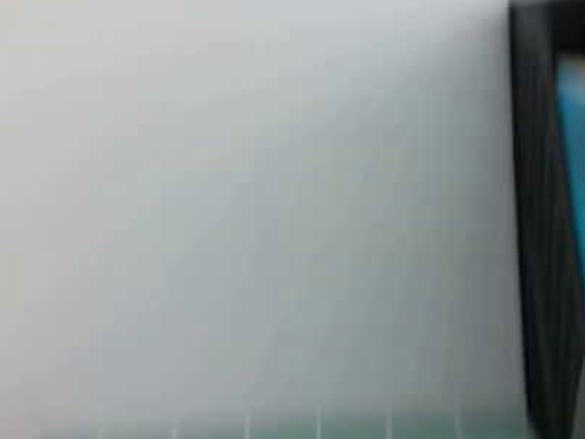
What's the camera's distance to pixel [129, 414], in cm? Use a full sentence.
In camera coordinates, pixel [129, 414] has a depth of 64.3 cm.

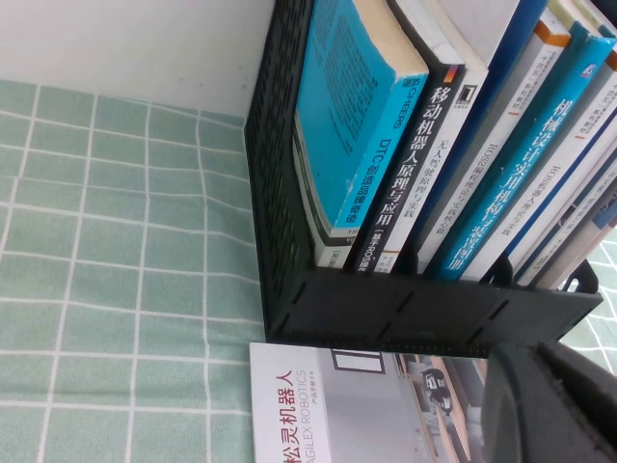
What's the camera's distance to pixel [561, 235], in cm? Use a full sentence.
In camera coordinates, pixel [561, 235] has a depth of 43.6 cm.

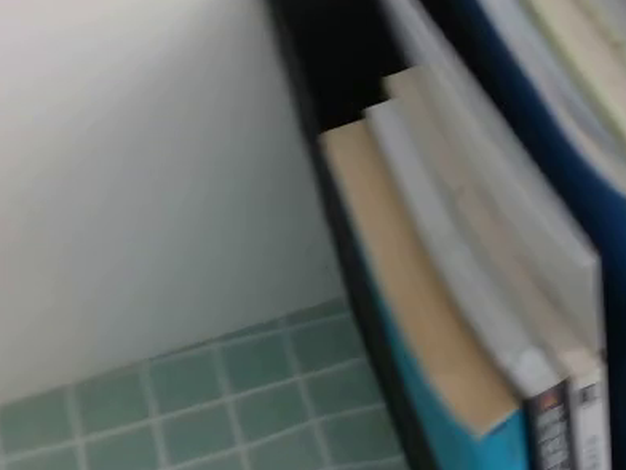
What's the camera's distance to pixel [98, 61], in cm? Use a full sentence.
In camera coordinates, pixel [98, 61] has a depth of 52.0 cm.

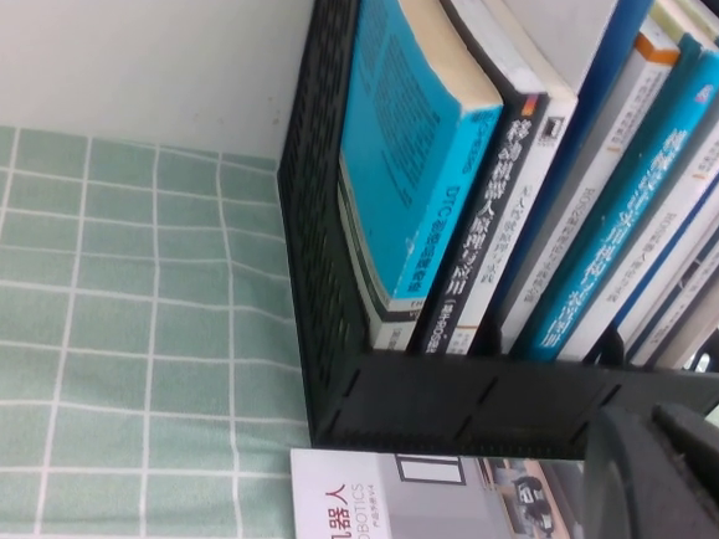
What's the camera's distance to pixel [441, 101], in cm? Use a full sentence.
In camera coordinates, pixel [441, 101] has a depth of 30.4 cm.

